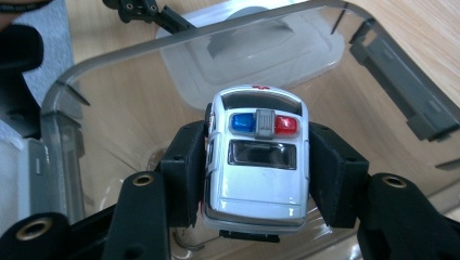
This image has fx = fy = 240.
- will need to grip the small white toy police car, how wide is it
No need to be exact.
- ~0.04 m
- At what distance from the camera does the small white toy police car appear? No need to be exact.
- ~0.08 m
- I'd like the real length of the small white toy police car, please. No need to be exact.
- ~0.06 m
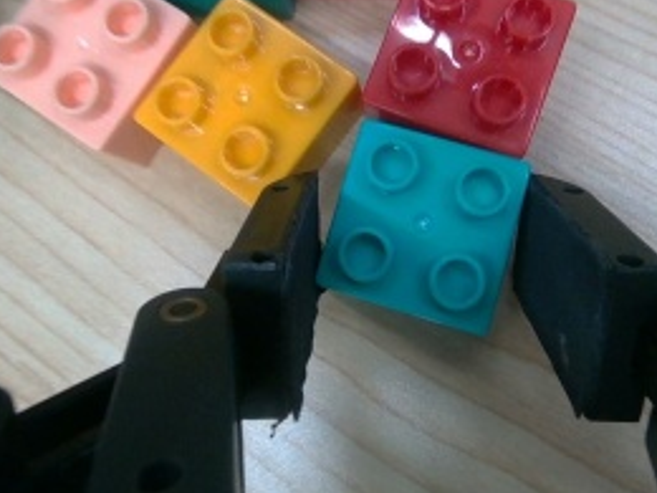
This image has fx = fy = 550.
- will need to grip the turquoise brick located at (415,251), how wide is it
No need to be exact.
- ~0.03 m
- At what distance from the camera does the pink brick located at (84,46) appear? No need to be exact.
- ~0.11 m
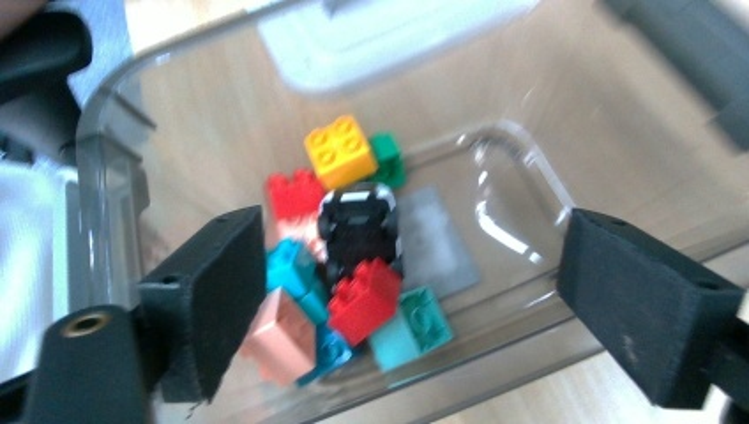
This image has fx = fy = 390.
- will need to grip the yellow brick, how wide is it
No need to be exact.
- ~0.03 m
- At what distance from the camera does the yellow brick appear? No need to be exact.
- ~0.22 m
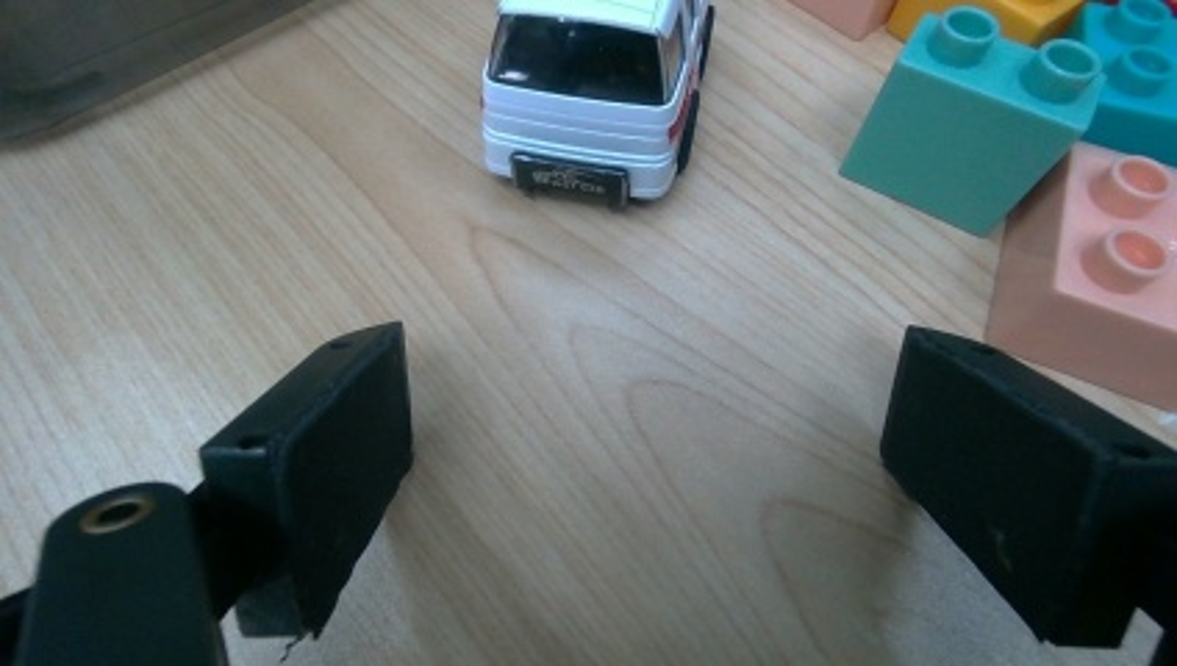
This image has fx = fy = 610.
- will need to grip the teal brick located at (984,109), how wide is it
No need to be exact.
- ~0.03 m
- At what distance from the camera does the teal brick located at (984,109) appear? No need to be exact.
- ~0.10 m
